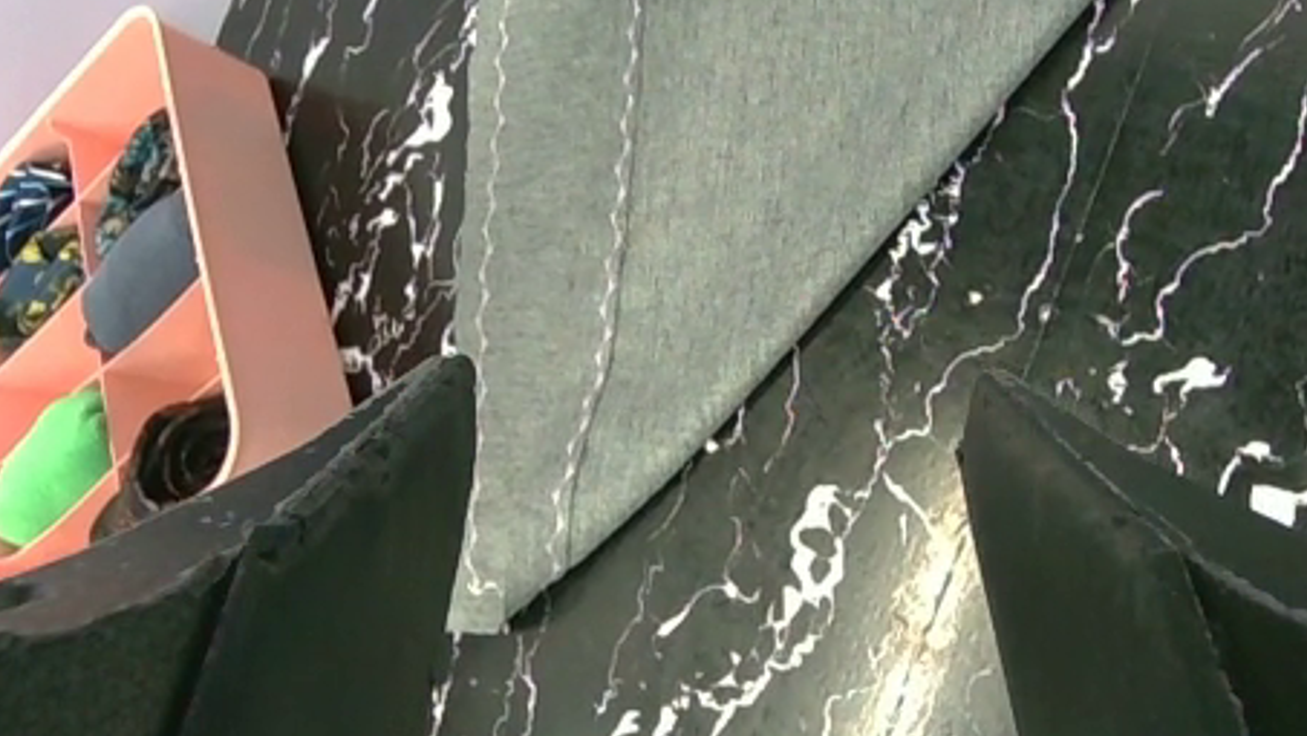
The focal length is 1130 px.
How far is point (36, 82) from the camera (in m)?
0.732
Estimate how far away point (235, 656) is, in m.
0.078
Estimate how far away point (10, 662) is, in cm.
5.4
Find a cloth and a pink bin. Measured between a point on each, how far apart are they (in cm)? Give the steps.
Cloth: at (151, 266), depth ~ 58.1 cm
Pink bin: at (249, 333), depth ~ 54.8 cm
Gap in the image plane ~ 7.2 cm
Depth gap = 58.1 - 54.8 = 3.3 cm
Total distance = sqrt(gap in the image plane**2 + depth gap**2) = sqrt(7.2**2 + 3.3**2) = 7.9 cm
